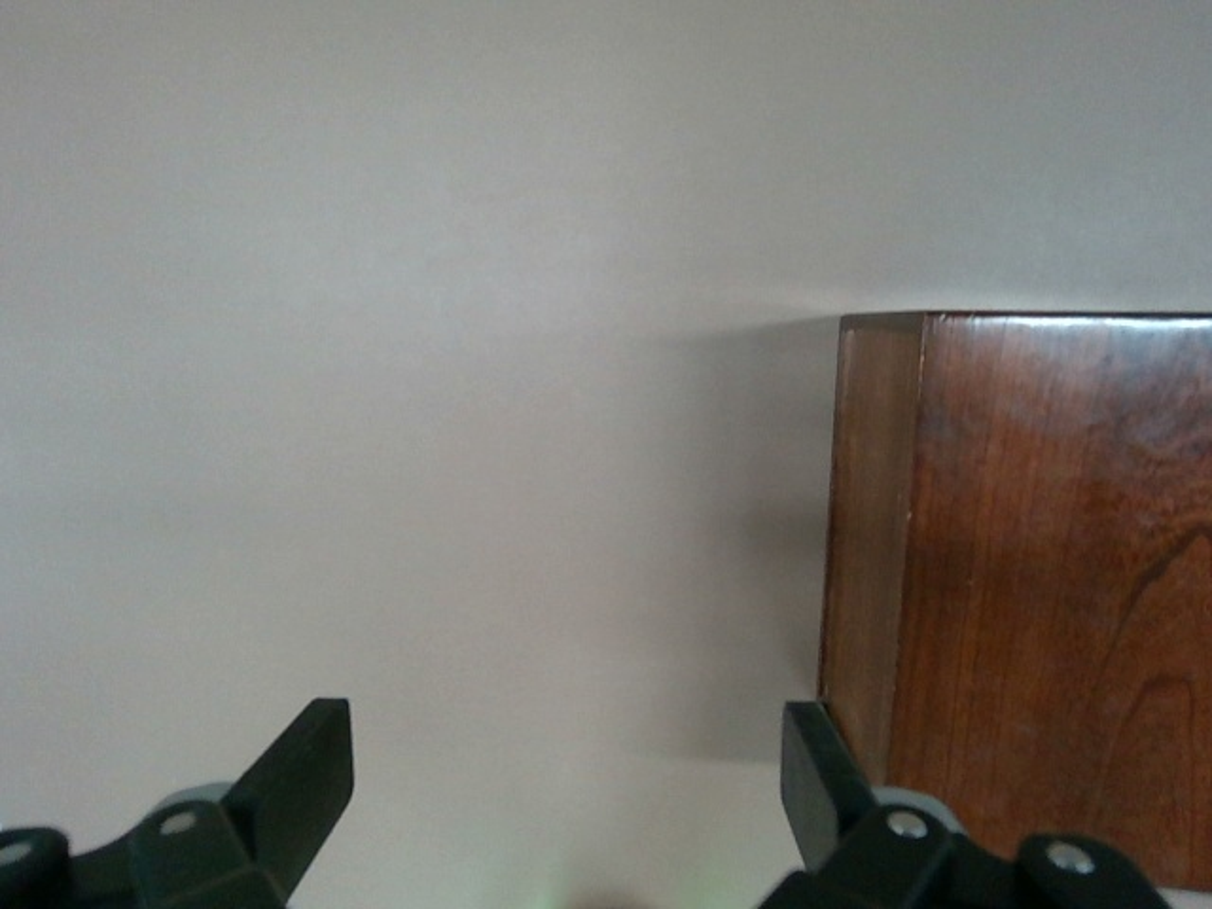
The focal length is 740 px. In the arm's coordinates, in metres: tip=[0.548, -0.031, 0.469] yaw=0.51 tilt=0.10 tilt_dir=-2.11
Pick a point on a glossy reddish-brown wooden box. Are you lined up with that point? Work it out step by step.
Glossy reddish-brown wooden box: at (1015, 642)
Going straight down, the gripper lands at: (650, 457)
Offset right in the image ≈ 0.218 m
Offset up in the image ≈ -0.082 m
Image right, in the arm's axes = (cos(yaw), sin(yaw)) = (cos(0.51), sin(0.51)) = (0.873, 0.488)
Image up, in the arm's axes = (-sin(yaw), cos(yaw)) = (-0.488, 0.873)
Move = offset right × image right + offset up × image up = 0.218 × (0.873, 0.488) + (-0.082) × (-0.488, 0.873) = (0.230, 0.035) m
New position = tip + move = (0.548, -0.031) + (0.230, 0.035) = (0.778, 0.004) m
Distance to move = √(0.230² + 0.035²) = 0.233 m
Lined up (within 0.02 m)? 0.233 ≥ 0.02, so no
